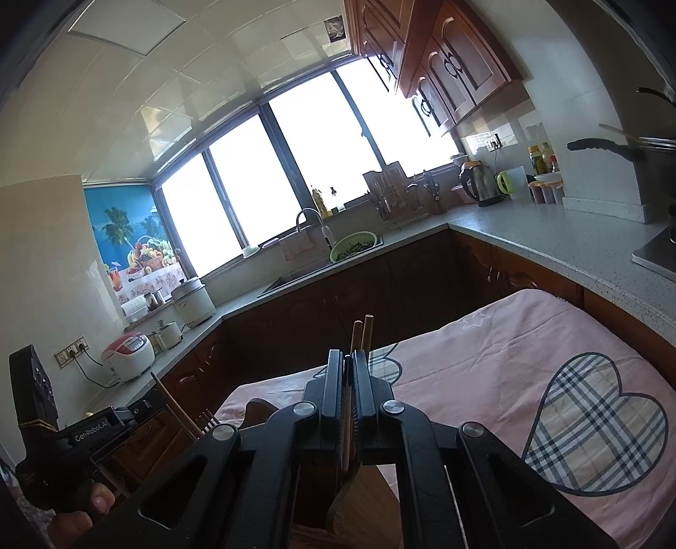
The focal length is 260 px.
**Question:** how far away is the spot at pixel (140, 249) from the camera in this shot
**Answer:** 1.7m

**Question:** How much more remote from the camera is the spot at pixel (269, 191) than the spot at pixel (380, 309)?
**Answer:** 0.6m

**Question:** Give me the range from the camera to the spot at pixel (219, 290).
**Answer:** 2.2m

